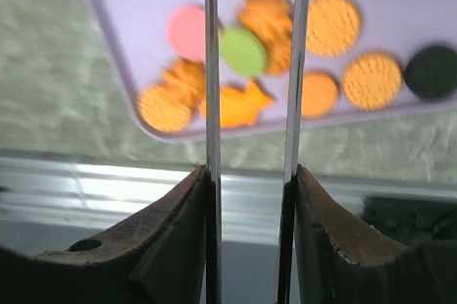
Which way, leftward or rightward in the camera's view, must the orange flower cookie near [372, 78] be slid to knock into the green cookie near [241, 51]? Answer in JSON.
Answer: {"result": "leftward"}
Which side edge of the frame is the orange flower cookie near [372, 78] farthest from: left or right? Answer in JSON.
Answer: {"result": "left"}
